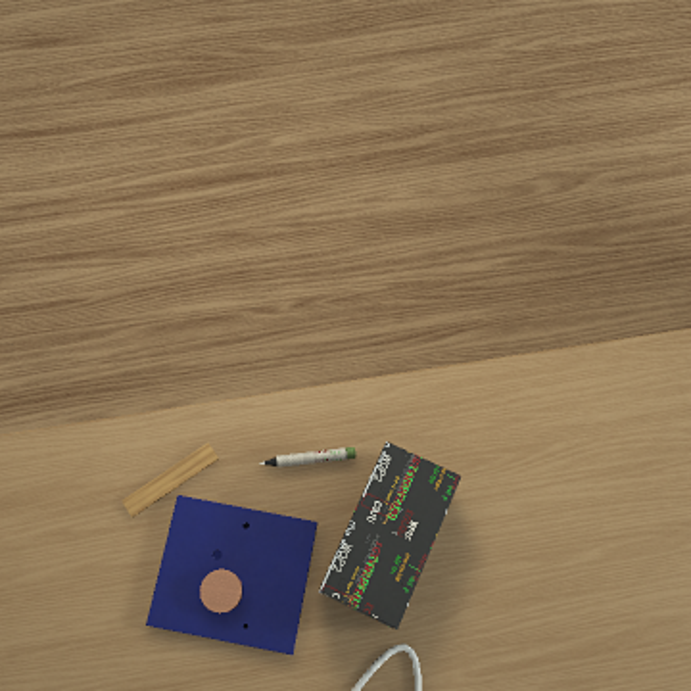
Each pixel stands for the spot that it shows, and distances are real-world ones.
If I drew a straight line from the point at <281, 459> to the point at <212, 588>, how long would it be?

12.5 cm

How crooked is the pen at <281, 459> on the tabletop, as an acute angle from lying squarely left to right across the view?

7 deg

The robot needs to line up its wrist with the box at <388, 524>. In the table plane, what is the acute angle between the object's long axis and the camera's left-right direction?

65 deg

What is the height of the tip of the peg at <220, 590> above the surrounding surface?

1.1 cm

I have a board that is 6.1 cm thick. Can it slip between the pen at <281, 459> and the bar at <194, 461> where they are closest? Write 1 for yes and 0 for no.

0

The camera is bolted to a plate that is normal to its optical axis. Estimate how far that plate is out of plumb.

72 deg

